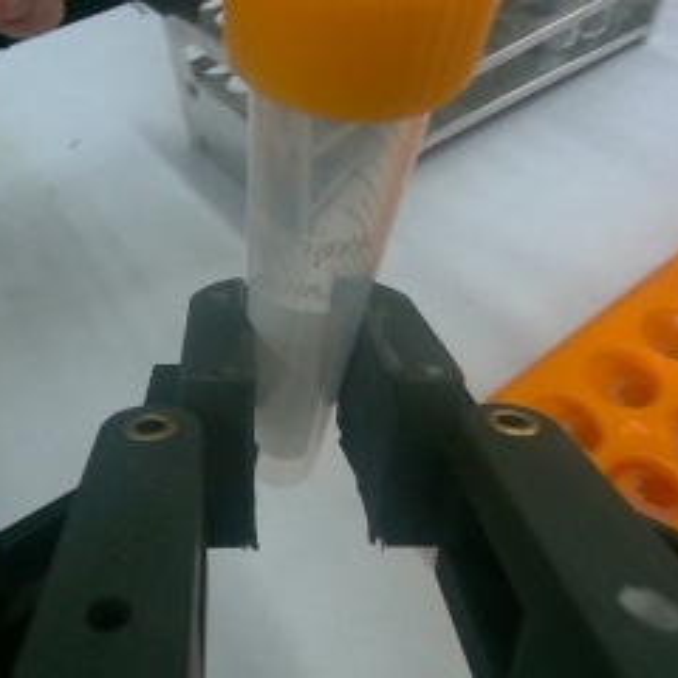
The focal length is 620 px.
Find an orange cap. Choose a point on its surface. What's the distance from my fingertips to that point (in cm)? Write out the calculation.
Where the fingertips would meet: pixel (299, 374), depth ≈ 11.2 cm
Orange cap: pixel (354, 60), depth ≈ 4.9 cm
Forward = object depth − fingertip depth = 4.9 − 11.2 = -6.3 cm
Right of the fingertips ≈ -0.1 cm
Down from the fingertips ≈ -2.9 cm
Straight-line distance = √(forward² + right² + down²) = √((-6.3)² + (-0.1)² + (-2.9)²) = 6.9 cm
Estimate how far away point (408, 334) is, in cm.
8.5
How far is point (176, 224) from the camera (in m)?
0.292
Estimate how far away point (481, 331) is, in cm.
23.3
